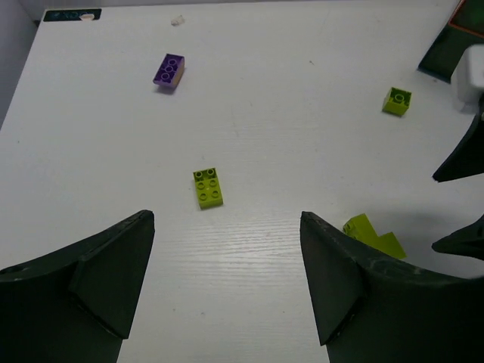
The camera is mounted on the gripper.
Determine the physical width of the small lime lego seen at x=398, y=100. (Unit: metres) Looks like 0.037 m.
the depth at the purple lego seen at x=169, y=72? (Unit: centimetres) It's about 48.0 cm away.
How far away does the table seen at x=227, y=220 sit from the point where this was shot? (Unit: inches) Somewhere near 15.5 in.
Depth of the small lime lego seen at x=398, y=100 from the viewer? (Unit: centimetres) The camera is 44.7 cm from the small lime lego seen at x=398, y=100.
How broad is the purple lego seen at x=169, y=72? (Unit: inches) The purple lego seen at x=169, y=72: about 1.5 in.
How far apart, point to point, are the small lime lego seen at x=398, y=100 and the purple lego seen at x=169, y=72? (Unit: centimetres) About 36.1 cm.
